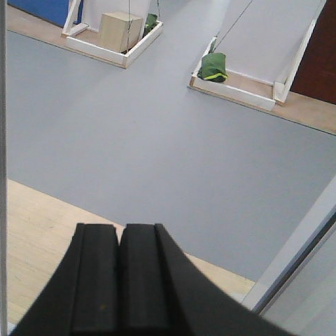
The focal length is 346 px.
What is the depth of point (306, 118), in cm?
261.3
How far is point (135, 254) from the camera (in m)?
0.096
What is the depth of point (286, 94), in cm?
269.8
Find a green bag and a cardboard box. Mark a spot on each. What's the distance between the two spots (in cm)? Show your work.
Green bag: at (214, 68), depth ≈ 261.4 cm
Cardboard box: at (121, 31), depth ≈ 267.3 cm
Gap across the image ≈ 75.9 cm
Depth gap = 267.3 - 261.4 = 5.9 cm
Distance = √(gap across the image² + depth gap²) = √(75.9² + 5.9²) = 76.1 cm
